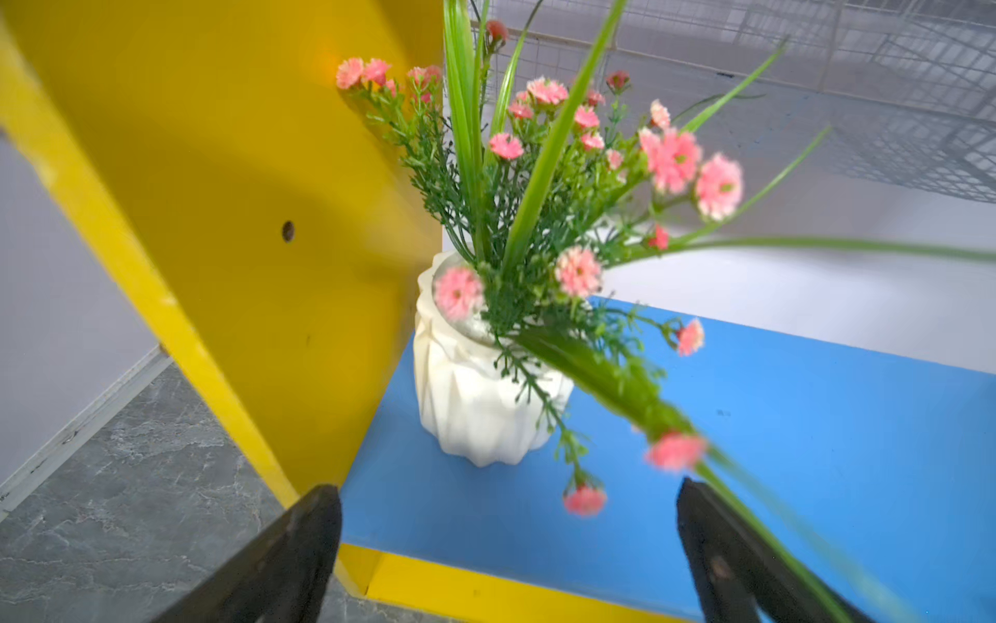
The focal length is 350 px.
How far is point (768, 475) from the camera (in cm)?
20.6
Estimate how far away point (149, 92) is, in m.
0.063
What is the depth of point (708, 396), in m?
0.241
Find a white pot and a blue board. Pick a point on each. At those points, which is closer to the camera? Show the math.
White pot: at (485, 427), depth ≈ 16.3 cm
Blue board: at (862, 431), depth ≈ 23.6 cm
Depths: 16.3 < 23.6
Closer to the camera: white pot
